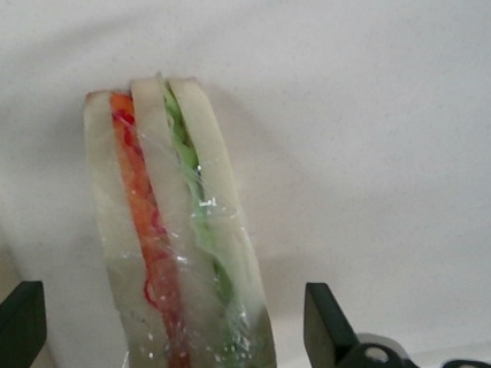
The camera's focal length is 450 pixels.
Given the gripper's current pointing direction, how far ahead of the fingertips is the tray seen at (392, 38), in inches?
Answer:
0.9 in.
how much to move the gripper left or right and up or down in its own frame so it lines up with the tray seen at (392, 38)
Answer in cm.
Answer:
Right: 8.3 cm, up: 9.1 cm.
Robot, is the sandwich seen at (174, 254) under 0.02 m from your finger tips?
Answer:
No.
